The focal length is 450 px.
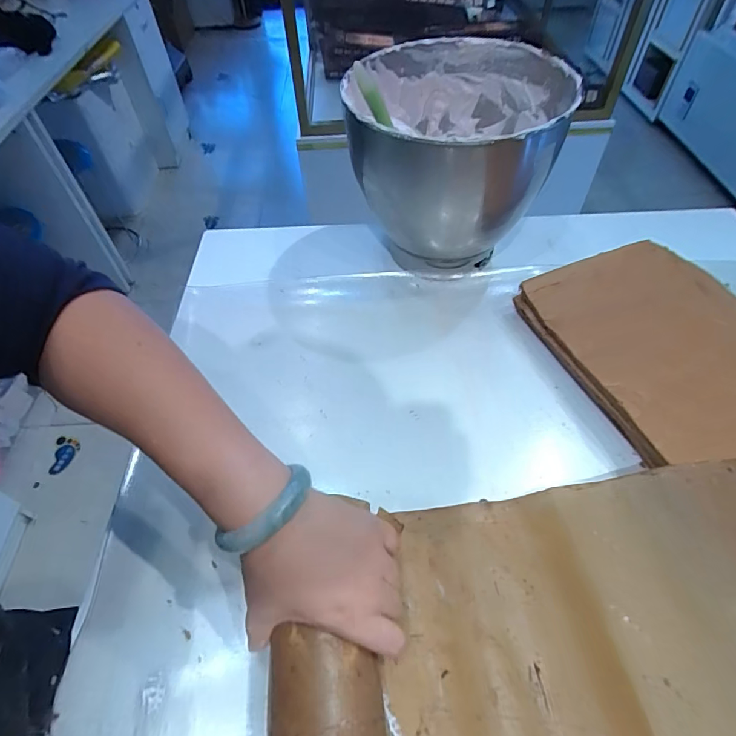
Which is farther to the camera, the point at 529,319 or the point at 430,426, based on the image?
the point at 529,319

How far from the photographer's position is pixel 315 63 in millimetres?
1912

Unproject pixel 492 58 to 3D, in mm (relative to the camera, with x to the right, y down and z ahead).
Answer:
(154, -385, 553)

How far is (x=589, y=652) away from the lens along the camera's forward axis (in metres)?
0.327

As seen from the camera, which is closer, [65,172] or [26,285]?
[26,285]

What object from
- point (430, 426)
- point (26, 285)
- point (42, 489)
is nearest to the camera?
point (26, 285)

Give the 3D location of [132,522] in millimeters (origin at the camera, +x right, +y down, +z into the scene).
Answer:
(-218, 143, 412)

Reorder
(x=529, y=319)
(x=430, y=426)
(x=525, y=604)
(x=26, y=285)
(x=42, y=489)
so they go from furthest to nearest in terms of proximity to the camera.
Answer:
(x=42, y=489) → (x=529, y=319) → (x=430, y=426) → (x=525, y=604) → (x=26, y=285)

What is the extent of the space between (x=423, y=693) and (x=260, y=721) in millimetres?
119

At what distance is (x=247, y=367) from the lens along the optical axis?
538 millimetres

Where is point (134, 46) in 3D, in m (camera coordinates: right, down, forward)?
(-1.125, -1.549, 2.148)

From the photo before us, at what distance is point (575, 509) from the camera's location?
384 mm

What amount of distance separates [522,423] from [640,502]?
0.126 meters

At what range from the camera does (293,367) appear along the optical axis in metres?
0.522

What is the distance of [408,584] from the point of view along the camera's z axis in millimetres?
371

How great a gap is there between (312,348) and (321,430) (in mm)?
112

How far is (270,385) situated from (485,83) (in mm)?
478

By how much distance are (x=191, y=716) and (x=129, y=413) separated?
0.231 metres

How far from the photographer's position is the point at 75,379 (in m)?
0.263

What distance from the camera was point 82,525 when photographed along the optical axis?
1.413 m

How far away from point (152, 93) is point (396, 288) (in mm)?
2403

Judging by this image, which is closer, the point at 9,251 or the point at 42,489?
the point at 9,251

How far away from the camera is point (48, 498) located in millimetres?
1446
